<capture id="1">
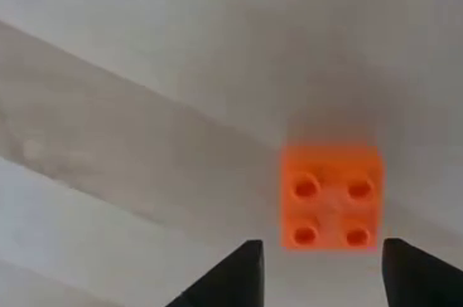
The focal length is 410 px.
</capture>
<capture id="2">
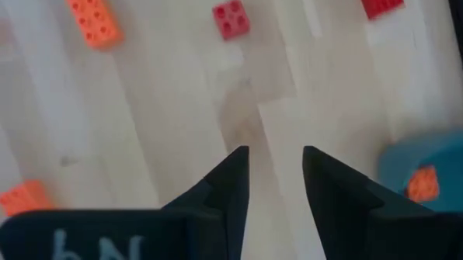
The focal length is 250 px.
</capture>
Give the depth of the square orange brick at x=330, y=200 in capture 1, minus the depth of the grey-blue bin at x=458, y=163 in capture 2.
-0.17 meters.
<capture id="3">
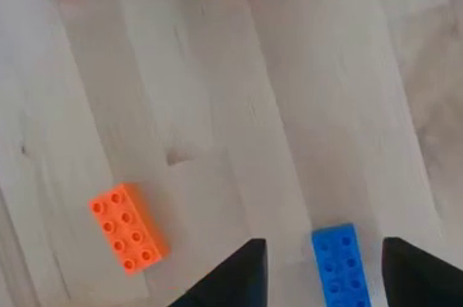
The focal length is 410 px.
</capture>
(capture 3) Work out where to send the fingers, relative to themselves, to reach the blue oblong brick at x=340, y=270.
Right by 0.03 meters, down by 0.10 meters and forward by 0.16 meters.
